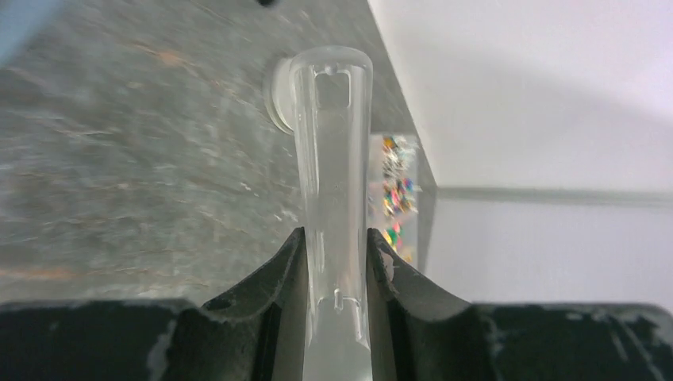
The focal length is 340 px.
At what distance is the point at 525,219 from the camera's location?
3.093ft

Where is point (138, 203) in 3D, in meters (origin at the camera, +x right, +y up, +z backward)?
(-0.147, -0.009, -0.246)

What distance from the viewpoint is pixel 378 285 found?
8.7 centimetres

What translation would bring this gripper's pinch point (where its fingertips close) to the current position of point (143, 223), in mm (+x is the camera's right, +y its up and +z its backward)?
(-144, -5, -101)

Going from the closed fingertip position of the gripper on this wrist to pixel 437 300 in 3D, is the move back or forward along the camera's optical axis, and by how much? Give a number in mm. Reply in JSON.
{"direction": "back", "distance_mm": 75}

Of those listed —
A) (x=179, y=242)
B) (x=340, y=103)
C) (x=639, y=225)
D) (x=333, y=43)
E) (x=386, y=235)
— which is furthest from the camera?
(x=639, y=225)

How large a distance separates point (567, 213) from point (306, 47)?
2.756 ft

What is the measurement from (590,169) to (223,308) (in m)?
1.004

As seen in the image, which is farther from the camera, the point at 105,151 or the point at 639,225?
the point at 639,225

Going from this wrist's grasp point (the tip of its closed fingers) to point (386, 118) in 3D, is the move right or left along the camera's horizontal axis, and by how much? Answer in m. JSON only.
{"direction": "right", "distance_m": 0.089}

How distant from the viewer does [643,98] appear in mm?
637

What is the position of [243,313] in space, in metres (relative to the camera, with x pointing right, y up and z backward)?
(-0.019, -0.023, -0.065)

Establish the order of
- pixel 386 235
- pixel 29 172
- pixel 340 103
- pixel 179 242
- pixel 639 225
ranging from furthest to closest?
pixel 639 225 > pixel 386 235 > pixel 179 242 > pixel 29 172 > pixel 340 103

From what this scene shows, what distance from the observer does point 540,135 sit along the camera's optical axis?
31.03 inches

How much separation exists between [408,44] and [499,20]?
0.538 ft

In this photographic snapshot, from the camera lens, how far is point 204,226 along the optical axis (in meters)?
0.298

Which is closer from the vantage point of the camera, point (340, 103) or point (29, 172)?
point (340, 103)

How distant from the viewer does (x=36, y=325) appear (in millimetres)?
33

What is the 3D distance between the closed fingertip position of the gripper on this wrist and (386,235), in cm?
42.6

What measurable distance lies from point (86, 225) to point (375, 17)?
0.559 m

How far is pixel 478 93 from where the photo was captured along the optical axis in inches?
28.57

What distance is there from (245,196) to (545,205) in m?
0.891

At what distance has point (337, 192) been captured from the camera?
0.132 meters

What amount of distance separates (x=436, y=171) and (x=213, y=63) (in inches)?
32.10

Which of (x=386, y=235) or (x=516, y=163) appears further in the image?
(x=516, y=163)

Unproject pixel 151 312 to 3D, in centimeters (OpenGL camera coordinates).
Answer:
(-1.9, -1.2, -3.4)

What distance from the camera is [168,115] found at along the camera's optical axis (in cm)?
26.5
